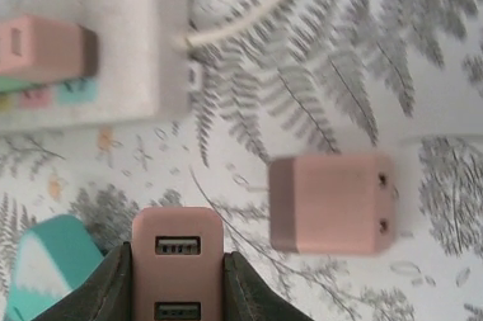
Query: How wide does the hand have to open to take the loose pink block seen at (x=333, y=204)?
Result: ~0.05 meters
Query: Is it the loose pink block seen at (x=333, y=204) or the pink plug seen at (x=177, y=312) that's farther from the camera?
Result: the loose pink block
